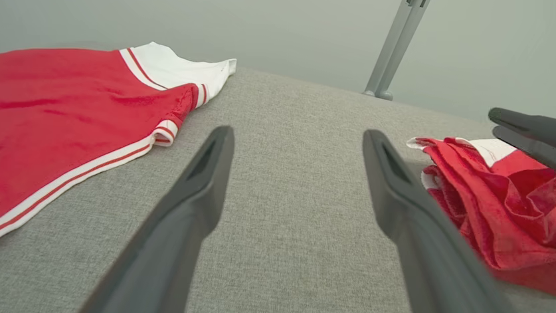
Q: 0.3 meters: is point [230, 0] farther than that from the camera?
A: yes
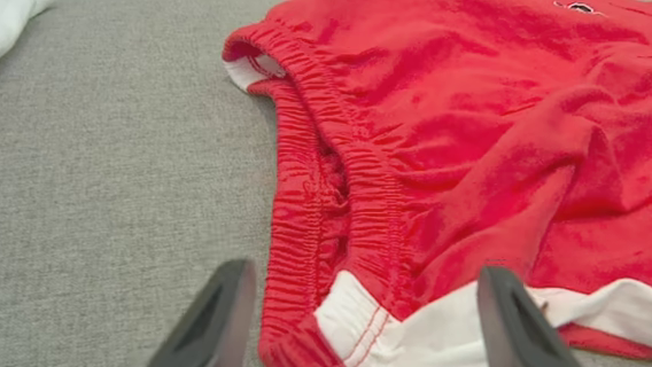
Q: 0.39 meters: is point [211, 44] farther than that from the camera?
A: no
